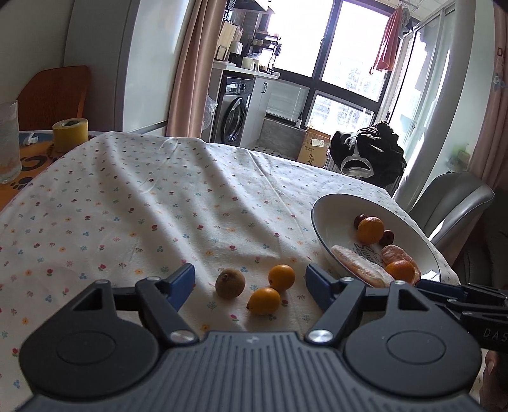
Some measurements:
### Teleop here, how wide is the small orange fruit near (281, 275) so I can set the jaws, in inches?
1.0 inches.

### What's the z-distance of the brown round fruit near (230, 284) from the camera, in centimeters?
18.9 centimeters.

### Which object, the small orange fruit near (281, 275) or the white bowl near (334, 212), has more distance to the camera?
The white bowl.

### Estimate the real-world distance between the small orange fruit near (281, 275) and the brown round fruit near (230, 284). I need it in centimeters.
5.0 centimeters.

